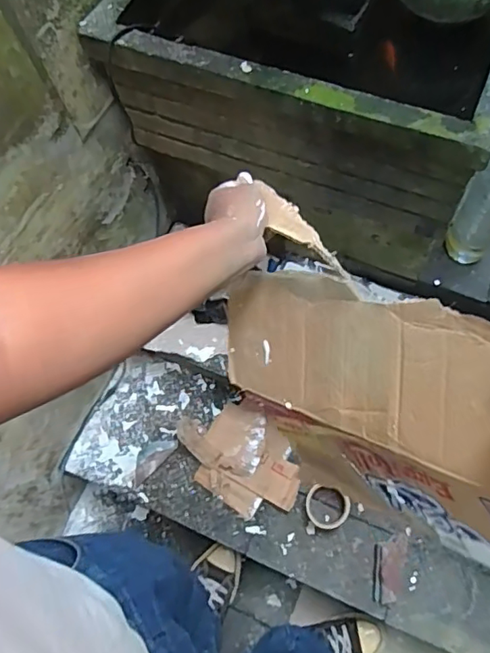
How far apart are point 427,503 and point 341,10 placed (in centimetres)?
68.8

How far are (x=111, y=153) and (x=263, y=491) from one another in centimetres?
76.0

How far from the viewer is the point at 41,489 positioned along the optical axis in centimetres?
119.1

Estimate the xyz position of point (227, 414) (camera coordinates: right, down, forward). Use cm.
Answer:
(-3.4, 19.4, 124.1)

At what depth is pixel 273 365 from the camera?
1.982 ft

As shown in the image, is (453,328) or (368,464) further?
(368,464)

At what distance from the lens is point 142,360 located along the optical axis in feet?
4.291

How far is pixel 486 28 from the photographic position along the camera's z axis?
0.790m

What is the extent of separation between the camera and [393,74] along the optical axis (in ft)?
2.652

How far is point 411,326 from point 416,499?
0.192m

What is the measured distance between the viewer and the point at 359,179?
0.787 m

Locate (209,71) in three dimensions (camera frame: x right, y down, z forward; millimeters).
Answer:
(-51, -359, 698)

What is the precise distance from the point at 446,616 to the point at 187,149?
1.018 m

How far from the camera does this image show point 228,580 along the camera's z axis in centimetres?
125.3

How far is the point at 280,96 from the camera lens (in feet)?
2.206

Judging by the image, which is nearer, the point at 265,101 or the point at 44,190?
the point at 265,101

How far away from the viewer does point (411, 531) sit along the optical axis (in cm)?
111.6

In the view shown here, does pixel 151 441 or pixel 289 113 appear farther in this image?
pixel 151 441

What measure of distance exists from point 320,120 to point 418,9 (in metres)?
0.278

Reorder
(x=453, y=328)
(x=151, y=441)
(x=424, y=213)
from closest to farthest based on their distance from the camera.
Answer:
(x=453, y=328) → (x=424, y=213) → (x=151, y=441)

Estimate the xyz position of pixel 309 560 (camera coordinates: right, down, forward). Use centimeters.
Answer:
(13.9, 47.2, 113.3)

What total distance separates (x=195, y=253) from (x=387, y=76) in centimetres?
56.5

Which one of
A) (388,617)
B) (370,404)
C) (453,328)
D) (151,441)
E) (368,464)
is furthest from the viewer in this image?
(151,441)
